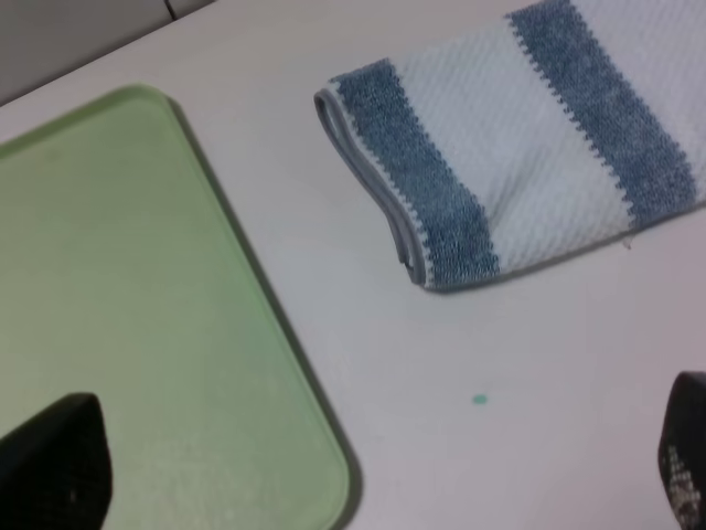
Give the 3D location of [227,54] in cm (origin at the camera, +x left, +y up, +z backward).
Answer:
(8.6, 14.1, -44.3)

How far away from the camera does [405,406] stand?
32.4 centimetres

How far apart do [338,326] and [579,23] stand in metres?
0.229

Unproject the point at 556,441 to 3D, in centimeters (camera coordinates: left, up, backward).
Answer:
(-9.0, -7.8, -30.7)

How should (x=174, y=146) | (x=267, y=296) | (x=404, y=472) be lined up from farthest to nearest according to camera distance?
(x=174, y=146), (x=267, y=296), (x=404, y=472)

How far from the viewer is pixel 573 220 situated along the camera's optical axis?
0.336m

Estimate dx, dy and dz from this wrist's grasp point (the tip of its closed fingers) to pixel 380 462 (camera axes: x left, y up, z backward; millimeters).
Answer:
(-7, -60, -191)

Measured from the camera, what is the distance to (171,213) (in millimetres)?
400

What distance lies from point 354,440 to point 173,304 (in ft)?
0.432

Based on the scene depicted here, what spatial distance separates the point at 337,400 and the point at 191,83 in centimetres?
23.5

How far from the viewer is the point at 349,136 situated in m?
0.364

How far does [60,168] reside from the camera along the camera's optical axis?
430 mm

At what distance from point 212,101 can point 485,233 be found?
204mm

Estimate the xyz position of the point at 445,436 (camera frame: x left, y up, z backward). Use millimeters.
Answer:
(-41, -78, -315)

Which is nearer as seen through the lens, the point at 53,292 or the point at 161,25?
the point at 53,292

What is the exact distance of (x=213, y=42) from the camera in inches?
17.66

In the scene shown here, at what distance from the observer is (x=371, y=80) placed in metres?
0.374

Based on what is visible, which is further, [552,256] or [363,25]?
[363,25]

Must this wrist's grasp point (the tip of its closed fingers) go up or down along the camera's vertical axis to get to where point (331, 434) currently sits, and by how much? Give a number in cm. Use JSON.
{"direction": "down", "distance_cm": 4.9}

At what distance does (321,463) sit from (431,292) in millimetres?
102

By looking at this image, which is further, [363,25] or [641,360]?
[363,25]

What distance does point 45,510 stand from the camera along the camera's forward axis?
0.084 meters

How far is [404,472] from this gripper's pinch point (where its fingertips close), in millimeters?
199

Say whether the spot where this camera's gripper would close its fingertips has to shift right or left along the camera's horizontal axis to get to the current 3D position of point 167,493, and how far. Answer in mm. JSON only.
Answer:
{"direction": "left", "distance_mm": 36}

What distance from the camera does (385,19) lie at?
436mm

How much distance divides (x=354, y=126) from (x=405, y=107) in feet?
0.104

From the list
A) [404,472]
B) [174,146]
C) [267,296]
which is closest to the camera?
[404,472]
